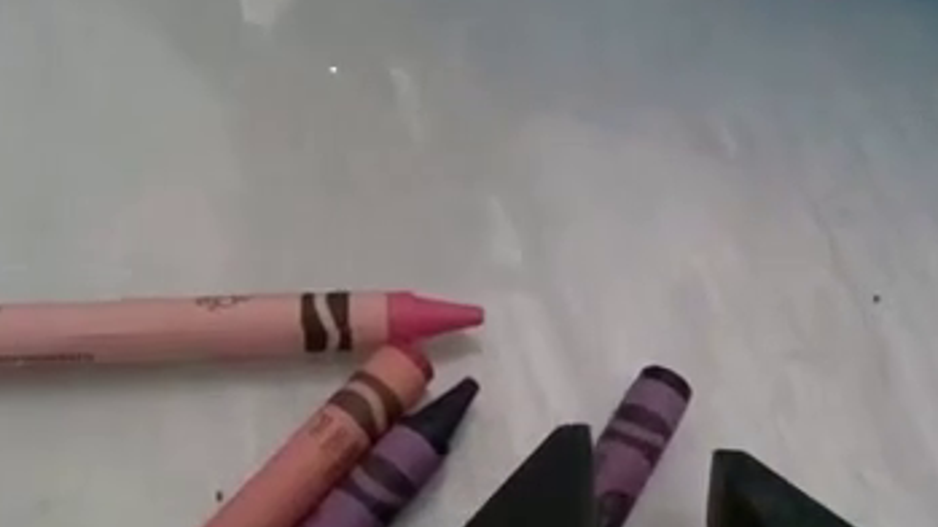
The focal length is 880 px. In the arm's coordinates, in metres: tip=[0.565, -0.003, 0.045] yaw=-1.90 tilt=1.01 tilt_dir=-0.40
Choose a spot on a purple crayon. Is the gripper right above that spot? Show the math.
Purple crayon: pixel (632, 431)
Going straight down, the gripper lands at: (641, 490)
Offset right in the picture ≈ -0.001 m
Offset up in the picture ≈ 0.008 m
Picture right, in the arm's axes = (cos(yaw), sin(yaw)) = (cos(-1.90), sin(-1.90)) = (-0.323, -0.946)
Picture up, in the arm's axes = (-sin(yaw), cos(yaw)) = (0.946, -0.323)
Move = offset right × picture right + offset up × picture up = -0.001 × (-0.323, -0.946) + 0.008 × (0.946, -0.323) = (0.008, -0.002) m
Goal = tip + move = (0.565, -0.003) + (0.008, -0.002) = (0.573, -0.005) m
Length of the move = √(0.008² + (-0.002)²) = 0.008 m
Lined up (within 0.02 m)? 0.008 < 0.02, so yes
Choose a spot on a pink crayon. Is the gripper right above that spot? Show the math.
Pink crayon: pixel (95, 337)
Going straight down, the gripper lands at: (641, 490)
Offset right in the picture ≈ -0.069 m
Offset up in the picture ≈ 0.012 m
Picture right, in the arm's axes = (cos(yaw), sin(yaw)) = (cos(-1.90), sin(-1.90)) = (-0.323, -0.946)
Picture up, in the arm's axes = (-sin(yaw), cos(yaw)) = (0.946, -0.323)
Move = offset right × picture right + offset up × picture up = -0.069 × (-0.323, -0.946) + 0.012 × (0.946, -0.323) = (0.034, 0.061) m
Goal = tip + move = (0.565, -0.003) + (0.034, 0.061) = (0.599, 0.058) m
Length of the move = √(0.034² + 0.061²) = 0.070 m
Lined up (within 0.02 m)? 0.070 ≥ 0.02, so no
